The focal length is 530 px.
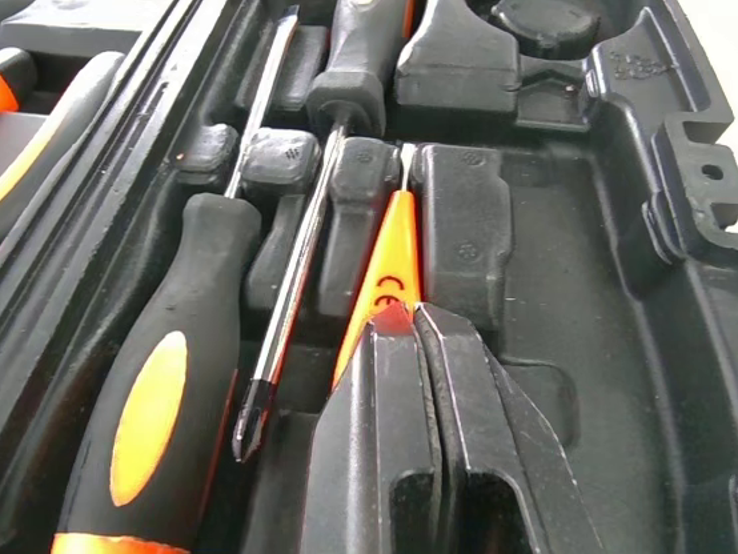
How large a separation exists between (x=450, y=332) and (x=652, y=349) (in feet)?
0.143

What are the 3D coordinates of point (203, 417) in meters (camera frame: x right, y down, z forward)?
(-0.028, 0.024, 0.089)

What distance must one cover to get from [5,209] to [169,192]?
35mm

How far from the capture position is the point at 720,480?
88mm

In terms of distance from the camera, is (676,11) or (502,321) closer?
(502,321)

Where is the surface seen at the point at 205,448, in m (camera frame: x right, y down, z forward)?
(-0.027, 0.029, 0.087)

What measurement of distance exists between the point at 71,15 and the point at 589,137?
0.163m

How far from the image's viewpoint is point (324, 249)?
0.115m

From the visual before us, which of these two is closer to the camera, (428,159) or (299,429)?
(299,429)

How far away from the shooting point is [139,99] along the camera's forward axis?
0.136 m

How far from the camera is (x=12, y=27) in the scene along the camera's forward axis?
0.164 metres

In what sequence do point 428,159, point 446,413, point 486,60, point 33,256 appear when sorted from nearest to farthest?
point 446,413 → point 33,256 → point 428,159 → point 486,60

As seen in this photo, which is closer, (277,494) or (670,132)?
(277,494)

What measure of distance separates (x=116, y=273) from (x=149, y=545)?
0.054m

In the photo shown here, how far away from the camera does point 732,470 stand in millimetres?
86

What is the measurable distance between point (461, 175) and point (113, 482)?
0.093m

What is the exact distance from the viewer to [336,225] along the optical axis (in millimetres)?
118

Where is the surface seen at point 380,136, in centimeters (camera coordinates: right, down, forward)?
(0.3, -3.9, 14.6)

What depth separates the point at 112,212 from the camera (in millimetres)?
111

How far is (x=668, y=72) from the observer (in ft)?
0.473

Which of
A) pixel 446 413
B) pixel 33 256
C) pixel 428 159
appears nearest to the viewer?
pixel 446 413

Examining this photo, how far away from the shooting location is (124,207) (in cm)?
11.3

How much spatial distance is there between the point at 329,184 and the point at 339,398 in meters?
0.053
